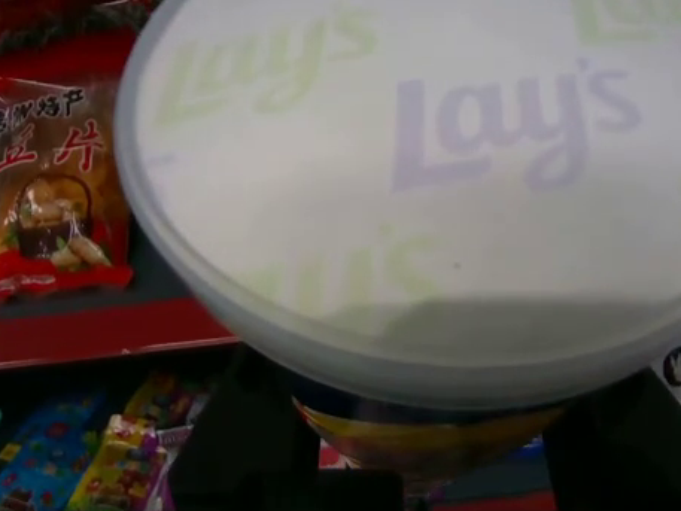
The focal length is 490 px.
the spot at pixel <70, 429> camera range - 80 centimeters
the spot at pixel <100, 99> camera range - 47 centimeters
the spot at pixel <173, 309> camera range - 39 centimeters
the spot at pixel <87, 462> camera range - 76 centimeters
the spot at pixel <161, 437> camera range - 74 centimeters
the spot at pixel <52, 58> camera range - 50 centimeters
